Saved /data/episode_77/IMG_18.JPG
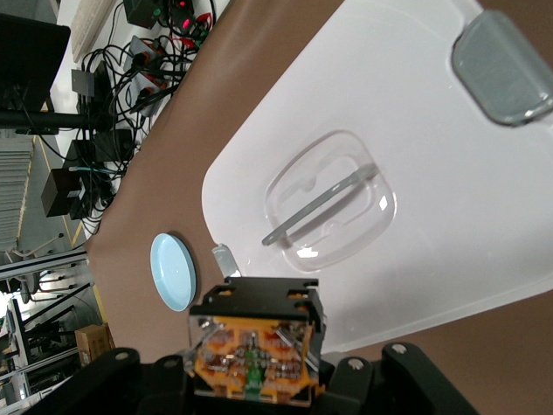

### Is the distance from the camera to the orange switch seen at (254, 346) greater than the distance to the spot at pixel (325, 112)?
no

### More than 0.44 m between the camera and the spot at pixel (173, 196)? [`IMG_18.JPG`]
yes

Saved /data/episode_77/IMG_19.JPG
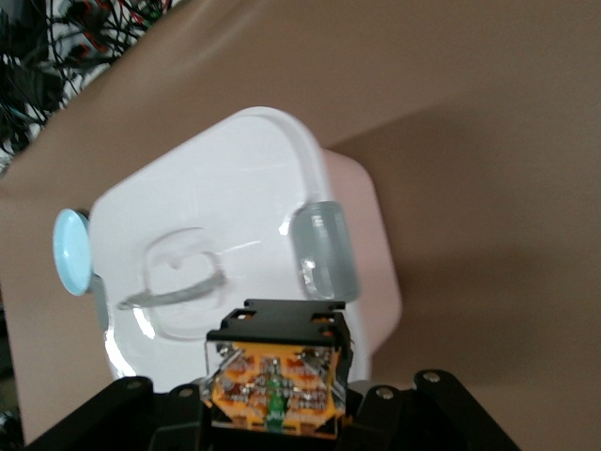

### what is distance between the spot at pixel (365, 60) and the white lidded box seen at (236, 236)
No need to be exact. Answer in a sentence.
Measured in 3D, the distance from the spot at pixel (365, 60) to the white lidded box seen at (236, 236) is 0.23 m.

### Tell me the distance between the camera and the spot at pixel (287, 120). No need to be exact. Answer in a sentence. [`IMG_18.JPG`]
Looking through the camera, the spot at pixel (287, 120) is about 0.30 m away.

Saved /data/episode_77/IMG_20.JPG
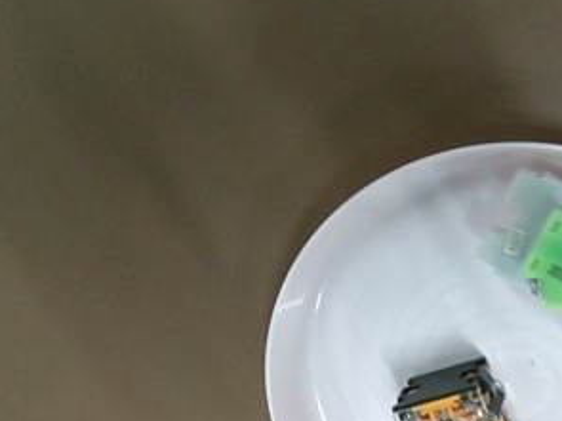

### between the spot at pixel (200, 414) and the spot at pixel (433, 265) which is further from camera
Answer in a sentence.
Of the spot at pixel (200, 414) and the spot at pixel (433, 265), the one with the larger depth is the spot at pixel (200, 414).

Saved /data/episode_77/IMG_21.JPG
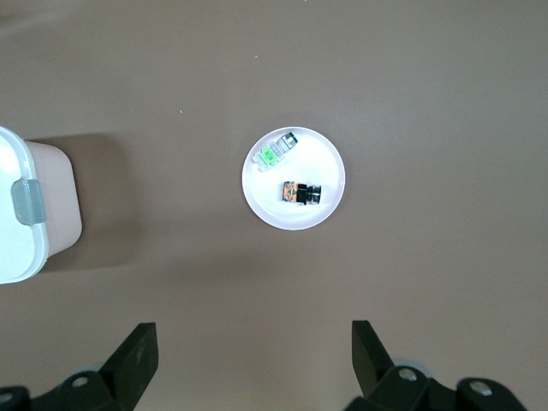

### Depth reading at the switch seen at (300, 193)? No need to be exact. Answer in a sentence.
The distance between the lens and the switch seen at (300, 193) is 0.59 m.

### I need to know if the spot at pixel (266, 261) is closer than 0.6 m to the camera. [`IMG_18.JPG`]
yes

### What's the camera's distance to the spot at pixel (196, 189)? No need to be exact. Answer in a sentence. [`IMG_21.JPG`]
The picture puts the spot at pixel (196, 189) at a depth of 0.62 m.

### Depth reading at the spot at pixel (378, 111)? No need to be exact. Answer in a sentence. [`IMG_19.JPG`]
Measured from the camera, the spot at pixel (378, 111) is 0.36 m away.

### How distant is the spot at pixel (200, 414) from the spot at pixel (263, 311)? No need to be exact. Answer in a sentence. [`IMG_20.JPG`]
The spot at pixel (263, 311) and the spot at pixel (200, 414) are 0.06 m apart.

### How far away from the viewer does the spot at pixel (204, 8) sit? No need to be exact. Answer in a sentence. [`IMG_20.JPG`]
The camera sees the spot at pixel (204, 8) at a depth of 0.28 m.

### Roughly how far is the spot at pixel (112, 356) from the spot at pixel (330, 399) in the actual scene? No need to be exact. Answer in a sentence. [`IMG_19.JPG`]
The straight-line distance between the spot at pixel (112, 356) and the spot at pixel (330, 399) is 0.39 m.

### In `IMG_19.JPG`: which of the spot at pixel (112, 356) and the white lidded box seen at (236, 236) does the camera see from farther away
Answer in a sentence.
Of the spot at pixel (112, 356) and the white lidded box seen at (236, 236), the one with the larger depth is the spot at pixel (112, 356).

